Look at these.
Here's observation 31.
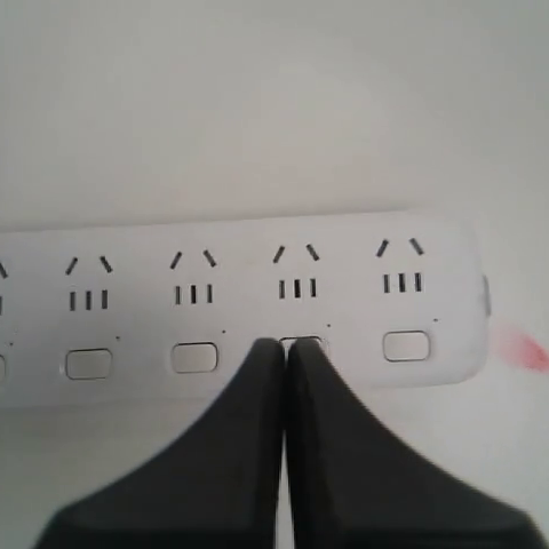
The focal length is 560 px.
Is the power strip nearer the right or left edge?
left
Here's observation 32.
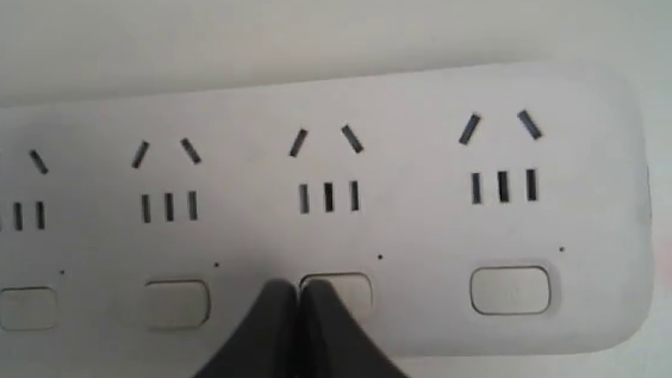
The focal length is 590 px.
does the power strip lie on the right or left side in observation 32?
right
